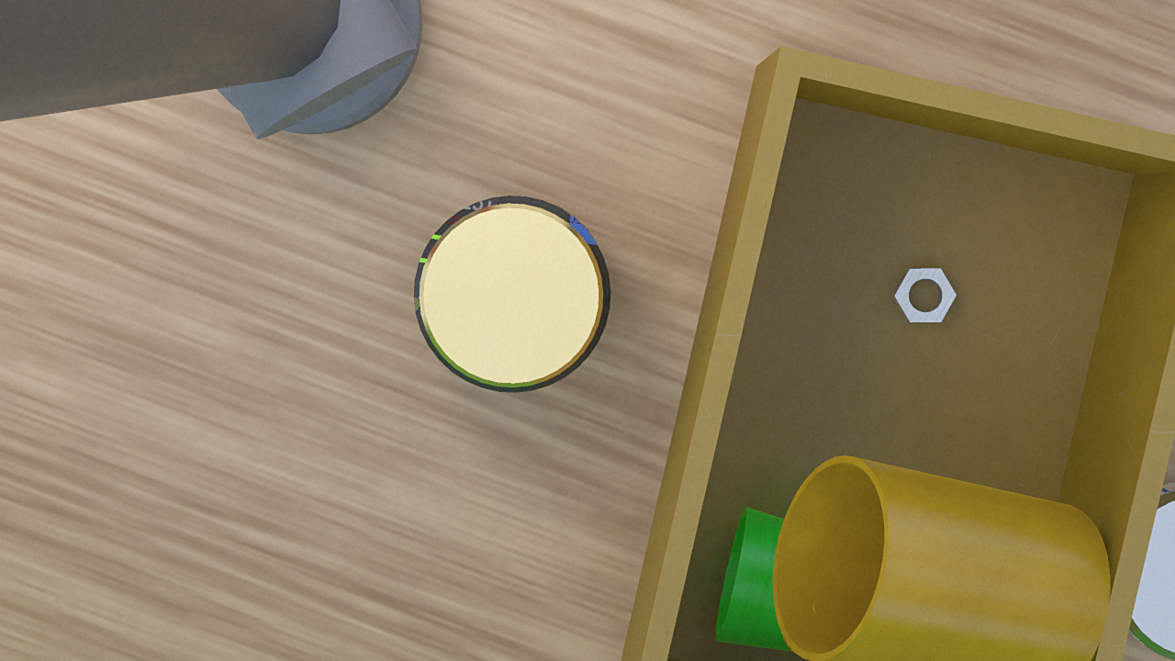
Q1. Find the depth of the mug near column 934, row 570. Use feet.
A1. Around 3.8 ft.

Q2. What is the depth value of the point at column 445, row 346 in feet?
A2. Around 4.1 ft.

Q3. I'd like the distance from the camera to the nut near column 942, row 300. Use feet.
A3. Around 4.4 ft.

Q4. Quick check: how far is the nut near column 942, row 300 from the mug near column 934, row 570 in feet?
A4. Around 0.7 ft.

Q5. Judging from the image, how far is the point at column 450, row 469 from the jar near column 512, row 294 in feet?
A5. Around 0.5 ft.

